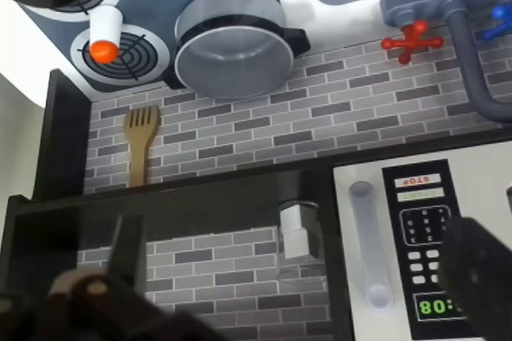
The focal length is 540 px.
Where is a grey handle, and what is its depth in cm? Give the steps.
Position in the image: (377, 288)
Opposite edges: (360, 181), (380, 310)
Size in the image = √((380 − 360)² + (310 − 181)²) = 131 px
True size ≈ 9.5 cm
Distance = focal length × true size / size in the image = 540 × 9.5 / 131 = 39.2 cm
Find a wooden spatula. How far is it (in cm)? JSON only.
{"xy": [143, 116], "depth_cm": 70.1}
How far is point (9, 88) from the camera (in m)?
1.072
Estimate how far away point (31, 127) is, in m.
1.101
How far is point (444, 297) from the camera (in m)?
0.382
